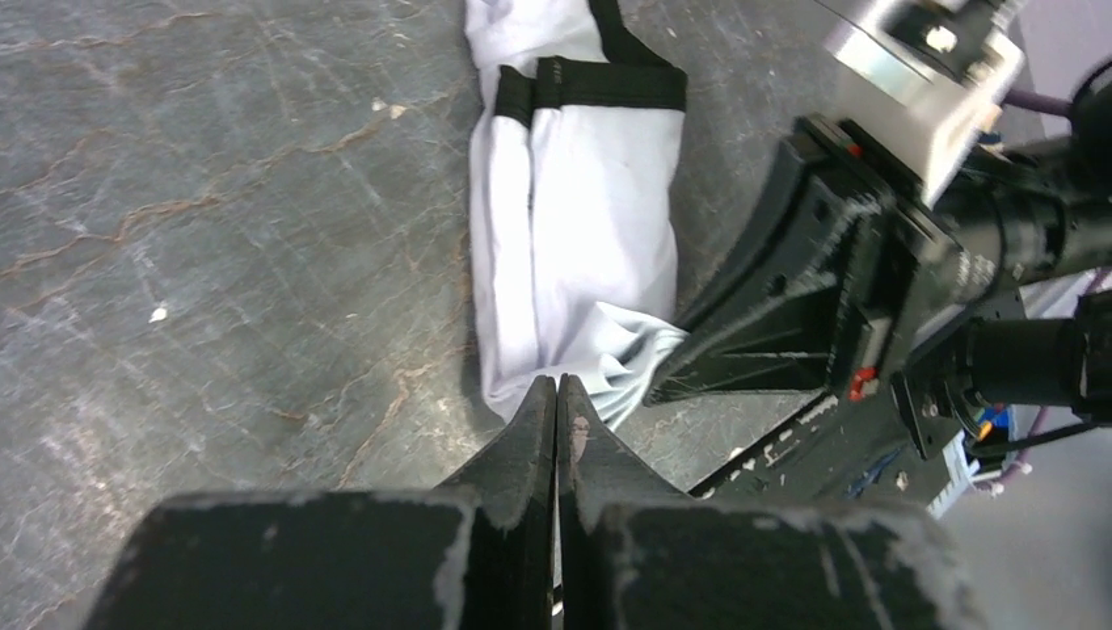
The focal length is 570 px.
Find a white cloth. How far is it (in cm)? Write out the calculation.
Position in the image: (577, 131)
Opposite edges: (470, 213), (666, 213)
Size in the image = 666 - 470 = 196 px
Actual size ≈ 8.9 cm
Distance = focal length × actual size / size in the image = 570 × 8.9 / 196 = 25.9 cm
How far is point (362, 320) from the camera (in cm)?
21.0
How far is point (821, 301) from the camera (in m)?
0.22
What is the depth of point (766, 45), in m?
0.34
